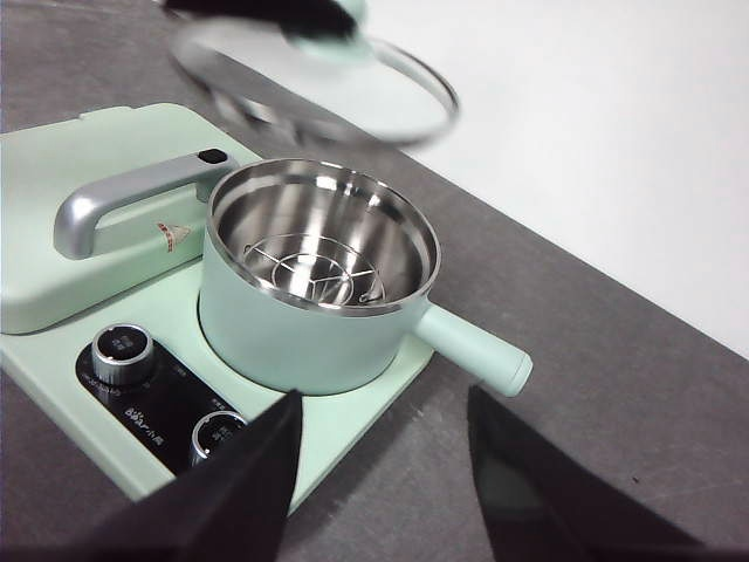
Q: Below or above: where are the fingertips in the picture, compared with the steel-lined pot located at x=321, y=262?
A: below
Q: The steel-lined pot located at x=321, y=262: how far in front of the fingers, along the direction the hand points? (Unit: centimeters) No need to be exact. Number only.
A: 28
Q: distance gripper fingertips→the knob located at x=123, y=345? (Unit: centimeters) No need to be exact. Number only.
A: 24
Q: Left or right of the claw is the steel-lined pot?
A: left
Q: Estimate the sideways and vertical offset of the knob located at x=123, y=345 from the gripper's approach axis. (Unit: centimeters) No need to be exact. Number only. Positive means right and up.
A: (-15, -8)
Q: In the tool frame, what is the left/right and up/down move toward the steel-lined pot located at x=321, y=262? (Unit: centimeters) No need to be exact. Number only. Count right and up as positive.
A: (-5, -6)
